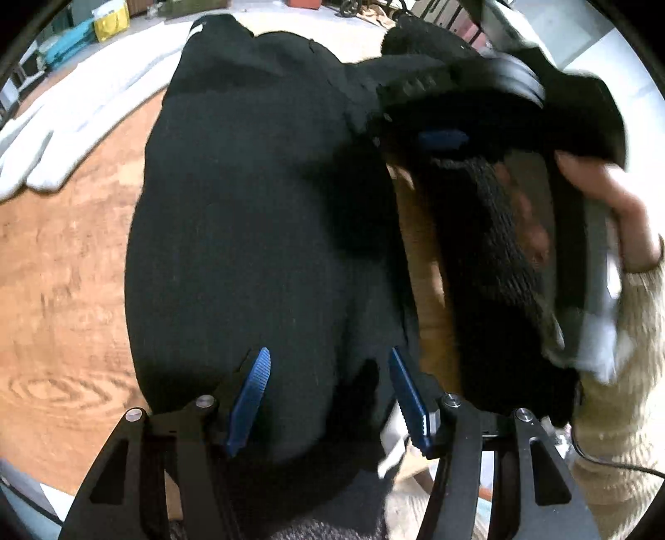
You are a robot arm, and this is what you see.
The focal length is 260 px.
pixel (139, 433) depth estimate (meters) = 0.051
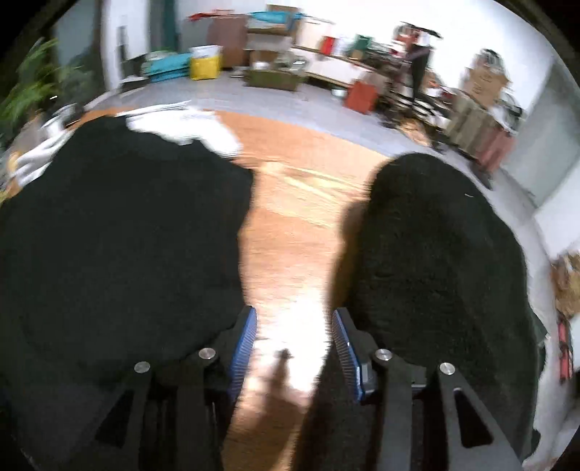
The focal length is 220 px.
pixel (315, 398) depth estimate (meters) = 0.151
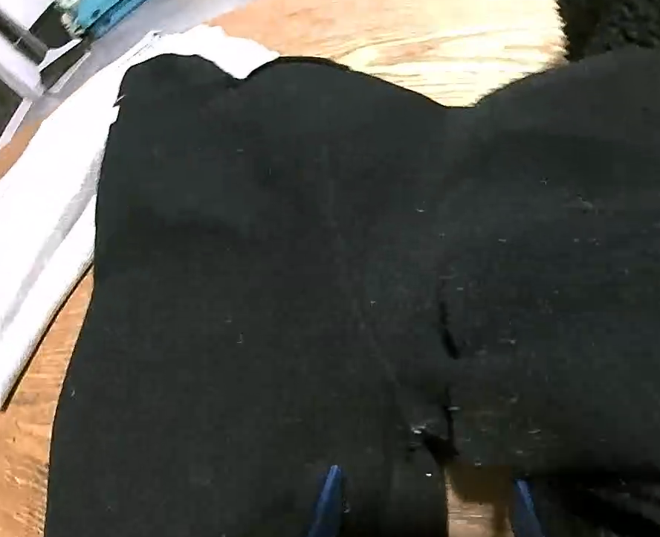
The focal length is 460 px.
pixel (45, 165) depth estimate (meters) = 0.333
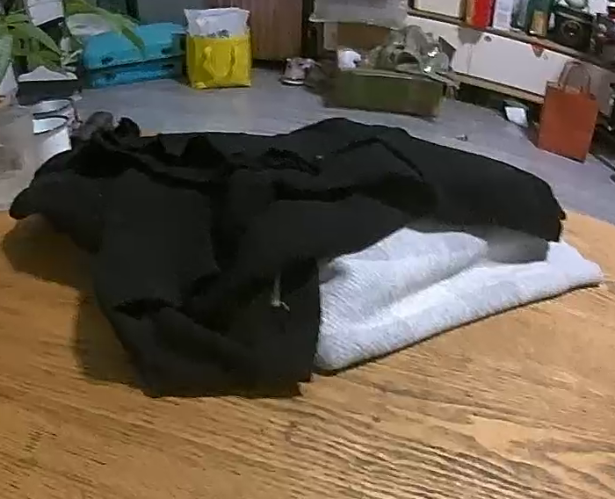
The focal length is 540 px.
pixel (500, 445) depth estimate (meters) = 0.347
